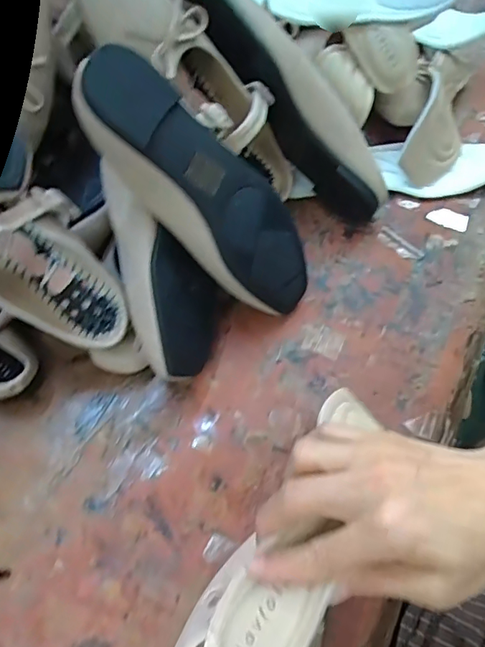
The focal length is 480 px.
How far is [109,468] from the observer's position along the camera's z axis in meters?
0.37

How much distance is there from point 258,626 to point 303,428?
0.16 meters

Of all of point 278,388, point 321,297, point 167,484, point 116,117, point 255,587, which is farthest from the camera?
point 321,297

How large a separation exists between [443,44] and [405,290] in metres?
0.32

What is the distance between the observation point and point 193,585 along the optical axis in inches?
13.27

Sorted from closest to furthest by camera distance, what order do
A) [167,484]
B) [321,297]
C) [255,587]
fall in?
[255,587] → [167,484] → [321,297]

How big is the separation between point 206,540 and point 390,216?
352 millimetres

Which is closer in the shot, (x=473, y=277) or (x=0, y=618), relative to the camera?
(x=0, y=618)

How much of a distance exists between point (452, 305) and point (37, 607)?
411mm

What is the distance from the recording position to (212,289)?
15.75 inches

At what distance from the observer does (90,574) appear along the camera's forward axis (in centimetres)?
33.7

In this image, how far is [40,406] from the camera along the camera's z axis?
0.40 metres

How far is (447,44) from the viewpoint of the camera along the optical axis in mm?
551

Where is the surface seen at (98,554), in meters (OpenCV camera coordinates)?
(-0.103, 0.166, 0.342)

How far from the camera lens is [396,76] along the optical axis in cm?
47.3

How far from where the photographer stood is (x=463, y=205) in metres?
0.50

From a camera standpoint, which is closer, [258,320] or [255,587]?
[255,587]

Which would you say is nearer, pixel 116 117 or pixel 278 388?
pixel 116 117

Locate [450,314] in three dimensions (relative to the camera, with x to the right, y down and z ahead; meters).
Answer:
(0.189, -0.008, 0.436)

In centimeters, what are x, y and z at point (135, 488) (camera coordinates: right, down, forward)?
(-8.1, 12.5, 36.3)

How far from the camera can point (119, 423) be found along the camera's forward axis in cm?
39.0

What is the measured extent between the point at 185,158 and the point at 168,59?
0.08 meters

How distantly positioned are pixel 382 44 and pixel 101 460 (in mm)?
460
